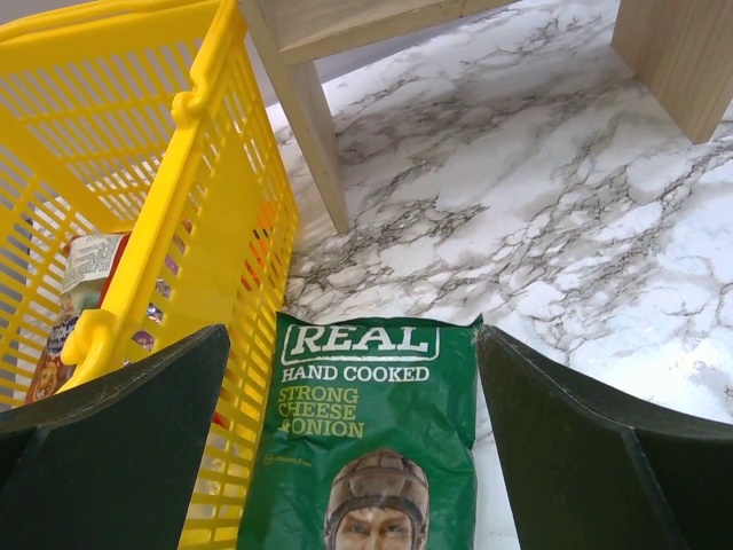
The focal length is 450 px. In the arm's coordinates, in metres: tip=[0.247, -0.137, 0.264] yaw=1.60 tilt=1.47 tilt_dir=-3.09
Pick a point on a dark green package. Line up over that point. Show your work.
Dark green package: at (364, 464)
Spot straight below the gripper: (419, 466)
Error right in the image ~ -0.040 m
Error up in the image ~ 0.003 m
Image right, in the arm's axes = (cos(yaw), sin(yaw)) = (cos(1.60), sin(1.60)) = (-0.029, 1.000)
Image up, in the arm's axes = (-sin(yaw), cos(yaw)) = (-1.000, -0.029)
Move = error right * image right + error up * image up = -0.040 * (-0.029, 1.000) + 0.003 * (-1.000, -0.029) = (-0.002, -0.040) m
Goal = tip + move = (0.247, -0.137) + (-0.002, -0.040) = (0.245, -0.177) m
Length of the move = sqrt((-0.002)**2 + (-0.040)**2) = 0.040 m
Already lined up (within 0.02 m)? 0.040 >= 0.02, so no
